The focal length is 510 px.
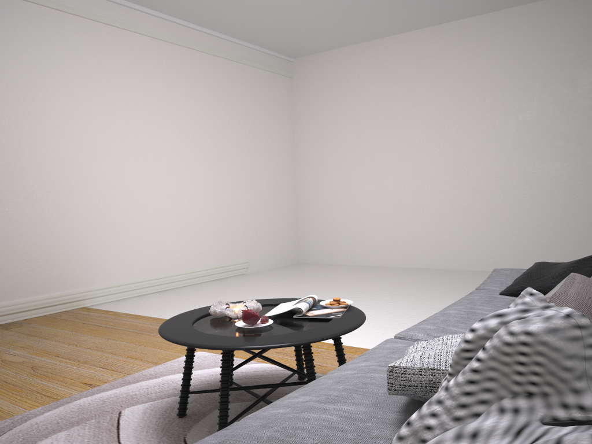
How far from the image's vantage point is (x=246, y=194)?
7.15 m

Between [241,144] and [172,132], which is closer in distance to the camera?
[172,132]

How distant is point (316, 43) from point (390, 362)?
21.0ft

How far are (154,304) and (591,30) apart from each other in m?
5.60

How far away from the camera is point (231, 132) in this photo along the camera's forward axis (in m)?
6.92

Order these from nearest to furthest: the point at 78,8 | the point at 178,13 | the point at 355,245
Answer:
the point at 78,8 → the point at 178,13 → the point at 355,245

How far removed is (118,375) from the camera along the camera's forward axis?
299 cm

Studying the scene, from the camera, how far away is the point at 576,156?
5885mm

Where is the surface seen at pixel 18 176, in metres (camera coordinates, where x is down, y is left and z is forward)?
(-0.42, 2.70, 4.63)

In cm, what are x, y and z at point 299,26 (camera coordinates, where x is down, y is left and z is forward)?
(-251, 22, 656)

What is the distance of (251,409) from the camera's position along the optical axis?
224cm

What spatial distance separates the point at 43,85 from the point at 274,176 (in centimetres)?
349

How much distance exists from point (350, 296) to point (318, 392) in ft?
12.6

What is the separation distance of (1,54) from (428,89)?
16.0 feet

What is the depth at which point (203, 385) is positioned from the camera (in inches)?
108

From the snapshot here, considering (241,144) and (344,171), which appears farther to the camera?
(344,171)

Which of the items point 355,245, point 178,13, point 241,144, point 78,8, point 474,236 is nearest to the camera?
point 78,8

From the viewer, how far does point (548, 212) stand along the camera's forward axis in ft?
20.0

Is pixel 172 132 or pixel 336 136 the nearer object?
pixel 172 132

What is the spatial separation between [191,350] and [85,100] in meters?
3.81

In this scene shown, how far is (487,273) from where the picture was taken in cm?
631

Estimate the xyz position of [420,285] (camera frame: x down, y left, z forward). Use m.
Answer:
(0.70, -1.14, 5.64)

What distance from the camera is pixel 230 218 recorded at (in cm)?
689
